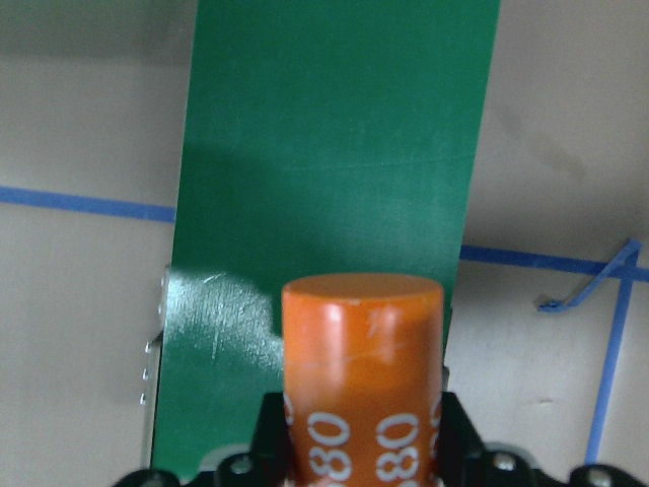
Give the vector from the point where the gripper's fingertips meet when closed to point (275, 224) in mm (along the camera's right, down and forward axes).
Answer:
(-39, -68, 80)

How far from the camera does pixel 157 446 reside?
24.7cm

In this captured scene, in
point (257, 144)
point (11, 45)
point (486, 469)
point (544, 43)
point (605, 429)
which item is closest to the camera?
point (486, 469)

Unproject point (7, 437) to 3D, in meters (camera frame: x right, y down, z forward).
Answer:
(-0.215, 0.130, 0.312)

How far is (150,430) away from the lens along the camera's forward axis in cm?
25.7

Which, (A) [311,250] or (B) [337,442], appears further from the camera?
(A) [311,250]

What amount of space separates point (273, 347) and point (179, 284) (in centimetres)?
5.8

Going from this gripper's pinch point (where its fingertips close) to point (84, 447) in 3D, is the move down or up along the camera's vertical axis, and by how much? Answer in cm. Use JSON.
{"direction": "down", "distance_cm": 8.1}

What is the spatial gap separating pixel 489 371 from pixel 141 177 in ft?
0.91

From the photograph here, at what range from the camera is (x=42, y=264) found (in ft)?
0.98

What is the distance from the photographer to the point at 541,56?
0.32m

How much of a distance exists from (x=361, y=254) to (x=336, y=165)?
4.8cm

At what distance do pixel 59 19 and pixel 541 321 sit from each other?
0.38 metres

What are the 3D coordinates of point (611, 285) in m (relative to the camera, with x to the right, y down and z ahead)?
(0.208, 0.031, 0.344)

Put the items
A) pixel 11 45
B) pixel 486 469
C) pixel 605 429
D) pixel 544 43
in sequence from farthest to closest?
pixel 605 429 > pixel 544 43 > pixel 11 45 > pixel 486 469

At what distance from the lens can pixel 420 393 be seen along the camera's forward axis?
127 mm

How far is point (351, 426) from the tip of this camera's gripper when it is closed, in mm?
40

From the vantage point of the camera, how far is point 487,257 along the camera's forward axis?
33.0cm

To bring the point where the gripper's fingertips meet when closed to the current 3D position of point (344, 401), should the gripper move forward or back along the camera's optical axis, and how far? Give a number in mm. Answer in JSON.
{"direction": "back", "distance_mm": 38}

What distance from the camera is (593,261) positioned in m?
0.34

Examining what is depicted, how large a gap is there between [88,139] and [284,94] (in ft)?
0.47

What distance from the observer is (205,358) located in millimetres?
245

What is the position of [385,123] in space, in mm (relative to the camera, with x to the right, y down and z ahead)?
(29, -61, 239)

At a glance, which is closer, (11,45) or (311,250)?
(311,250)

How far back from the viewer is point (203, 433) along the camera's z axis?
249 millimetres

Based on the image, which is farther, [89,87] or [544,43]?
[544,43]
